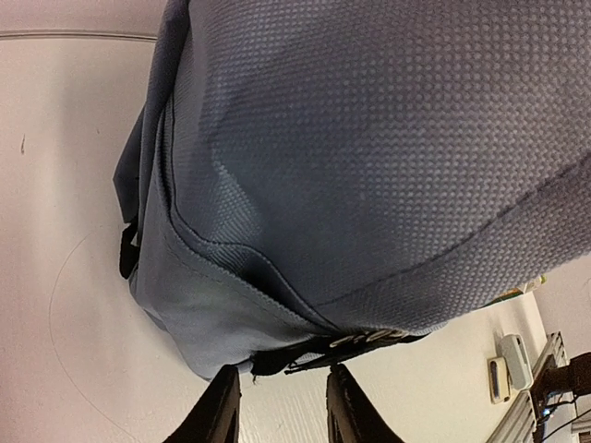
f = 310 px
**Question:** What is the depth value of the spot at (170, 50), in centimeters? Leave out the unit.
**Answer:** 8.4

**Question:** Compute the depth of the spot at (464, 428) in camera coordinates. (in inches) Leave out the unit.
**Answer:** 12.9

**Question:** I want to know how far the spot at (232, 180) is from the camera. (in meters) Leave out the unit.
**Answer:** 0.069

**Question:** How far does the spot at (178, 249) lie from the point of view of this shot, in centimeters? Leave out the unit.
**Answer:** 9.3

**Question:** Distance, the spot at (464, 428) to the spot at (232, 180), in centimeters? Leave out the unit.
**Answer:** 48.4

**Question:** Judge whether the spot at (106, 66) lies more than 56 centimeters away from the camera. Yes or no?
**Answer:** No.

